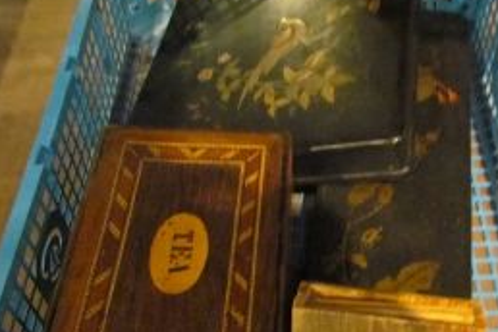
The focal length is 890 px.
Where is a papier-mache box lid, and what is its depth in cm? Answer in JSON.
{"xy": [298, 62], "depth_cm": 66.0}
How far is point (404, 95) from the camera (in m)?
0.609
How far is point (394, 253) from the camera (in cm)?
59.0
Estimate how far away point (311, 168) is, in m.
0.609
